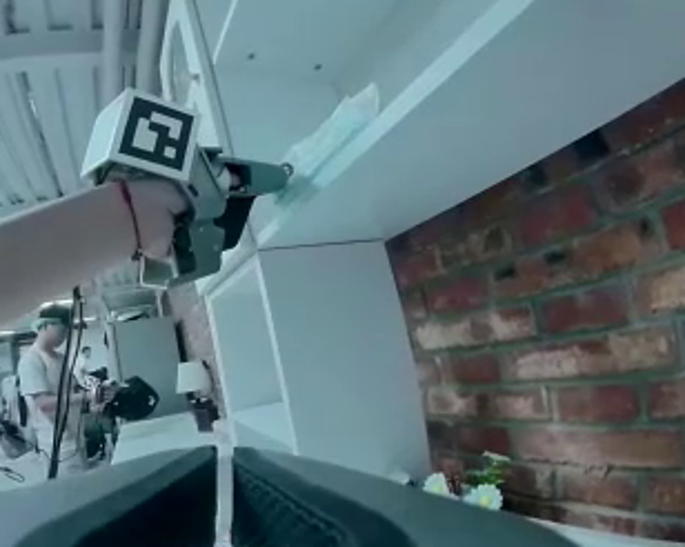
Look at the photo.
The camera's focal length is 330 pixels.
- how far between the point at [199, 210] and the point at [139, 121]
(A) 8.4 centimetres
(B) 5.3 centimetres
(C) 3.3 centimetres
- A
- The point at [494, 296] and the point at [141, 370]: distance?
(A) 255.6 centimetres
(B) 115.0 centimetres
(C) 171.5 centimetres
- A
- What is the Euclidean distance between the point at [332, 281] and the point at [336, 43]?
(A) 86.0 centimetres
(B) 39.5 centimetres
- B
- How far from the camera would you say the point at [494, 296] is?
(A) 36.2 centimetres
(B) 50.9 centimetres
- B
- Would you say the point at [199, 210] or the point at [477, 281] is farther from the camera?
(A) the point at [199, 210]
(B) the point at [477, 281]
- B
